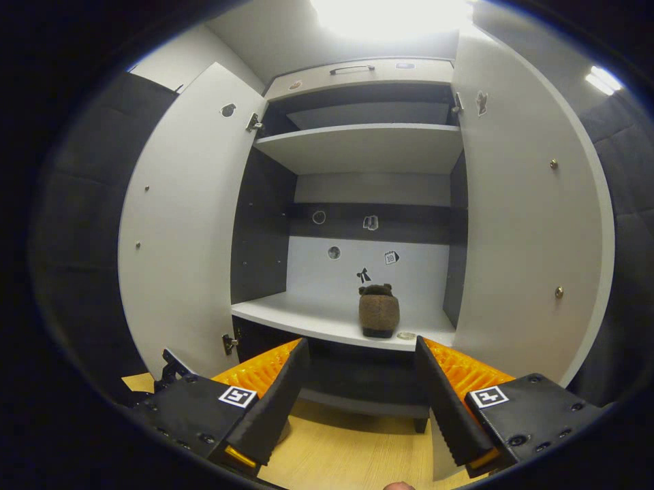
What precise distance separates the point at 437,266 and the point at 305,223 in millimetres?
441

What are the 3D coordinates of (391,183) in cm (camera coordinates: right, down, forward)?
(19.4, -21.9, 62.8)

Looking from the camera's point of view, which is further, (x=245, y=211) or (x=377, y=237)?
(x=377, y=237)

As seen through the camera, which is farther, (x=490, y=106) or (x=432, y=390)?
(x=490, y=106)

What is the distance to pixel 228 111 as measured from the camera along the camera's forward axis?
34.9cm

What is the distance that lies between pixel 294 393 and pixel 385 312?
27.2 centimetres

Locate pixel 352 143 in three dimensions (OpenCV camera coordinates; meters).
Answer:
(0.053, -0.282, 0.474)

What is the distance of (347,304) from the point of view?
619 millimetres

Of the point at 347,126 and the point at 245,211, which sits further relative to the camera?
the point at 245,211

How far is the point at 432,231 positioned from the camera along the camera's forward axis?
22.56 inches

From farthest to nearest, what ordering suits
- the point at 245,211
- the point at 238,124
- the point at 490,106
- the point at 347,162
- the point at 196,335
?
the point at 347,162
the point at 245,211
the point at 238,124
the point at 196,335
the point at 490,106

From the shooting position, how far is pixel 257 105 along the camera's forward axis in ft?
1.40

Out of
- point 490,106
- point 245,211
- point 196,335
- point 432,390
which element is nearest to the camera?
point 432,390

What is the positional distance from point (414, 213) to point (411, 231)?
6.4 centimetres

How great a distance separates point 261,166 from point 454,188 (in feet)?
1.74

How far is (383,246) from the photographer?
0.62 metres

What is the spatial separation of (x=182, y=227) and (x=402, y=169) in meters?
0.59

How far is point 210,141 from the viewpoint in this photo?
0.34 meters

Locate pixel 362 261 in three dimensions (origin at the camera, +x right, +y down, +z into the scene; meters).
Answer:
(0.106, 0.056, 0.636)

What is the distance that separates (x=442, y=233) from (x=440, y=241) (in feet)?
0.09

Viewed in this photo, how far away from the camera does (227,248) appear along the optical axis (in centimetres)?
43.1

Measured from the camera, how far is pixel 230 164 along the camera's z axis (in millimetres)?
406

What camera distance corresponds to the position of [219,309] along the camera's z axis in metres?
0.40
